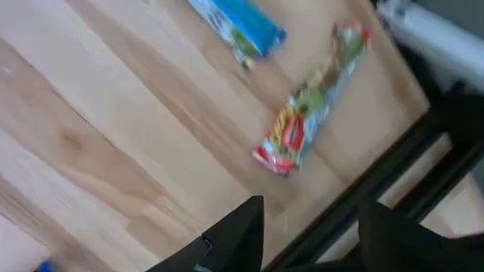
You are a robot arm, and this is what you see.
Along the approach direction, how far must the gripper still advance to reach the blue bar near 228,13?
13.2 cm
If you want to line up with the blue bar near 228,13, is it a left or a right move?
left
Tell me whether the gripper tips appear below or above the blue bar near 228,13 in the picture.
below
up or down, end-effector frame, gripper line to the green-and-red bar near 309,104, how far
0.9 cm up
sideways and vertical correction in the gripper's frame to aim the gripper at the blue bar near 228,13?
4.7 cm left; 7.3 cm up
